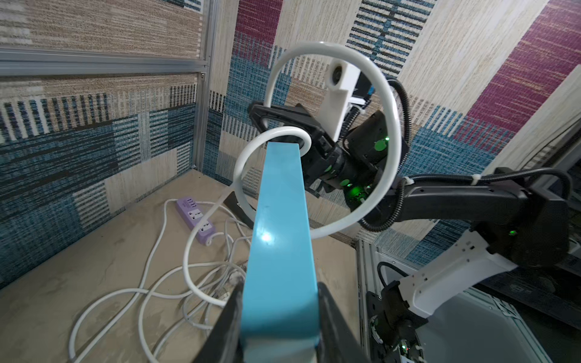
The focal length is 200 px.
Relative to the camera, is pixel column 288, row 272 farther off than pixel column 435, row 151? Reply YES or NO.
=> NO
Would you say the power strip located at column 279, row 251 sits under 20 centimetres away from the camera? Reply YES or NO.
=> YES
How far away does pixel column 123, row 64 sit from the point where this was shot (centimetres)?
=> 42.3 centimetres
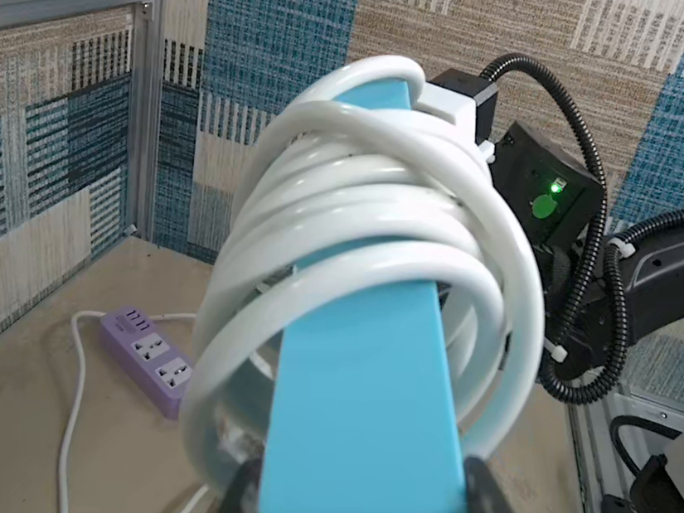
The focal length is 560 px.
Relative to the camera, is pixel column 348, row 371 farther off than the purple power strip located at column 151, row 363? Reply YES or NO.
=> NO
Would you say pixel column 206, row 33 sits under 100 centimetres away from the camera? Reply YES or NO.
=> YES
How far away does pixel column 526, row 360 sit from the point where this was shot (centimetres)?
=> 13.4 centimetres
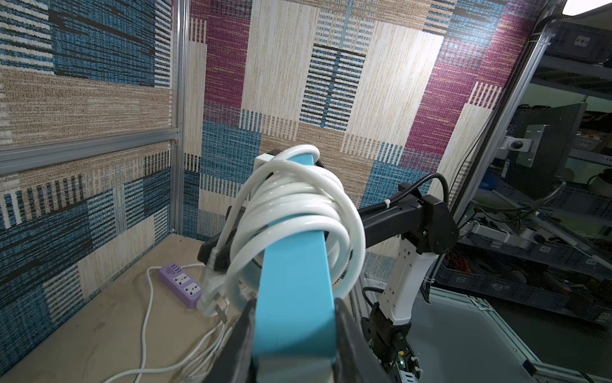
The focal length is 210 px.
Relative to the camera, is pixel column 48, row 365 farther off than pixel column 266, row 116? Reply YES or NO.
=> NO
Would you say pixel column 112, row 134 sits under 40 centimetres away from the camera? Reply YES or NO.
=> NO
How far away does pixel column 256, row 155 sit from the point where this was shot (centimetres)?
=> 76.7 centimetres
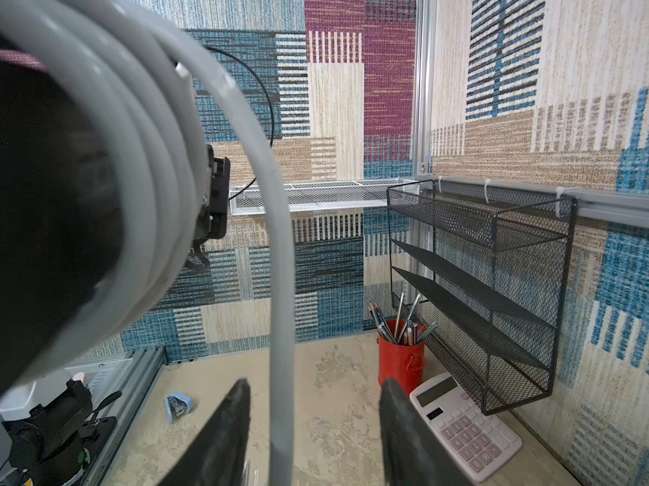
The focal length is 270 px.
Relative to the camera, is pixel column 229, row 323 farther off than the white calculator located at column 467, row 434? Reply YES or NO.
=> YES
Would you say pixel column 585, row 406 sits under 68 centimetres away from the camera? Reply YES or NO.
=> YES
How far away does pixel column 349, row 282 sit from the point where this was shot (centimetres)?
=> 81.2 centimetres
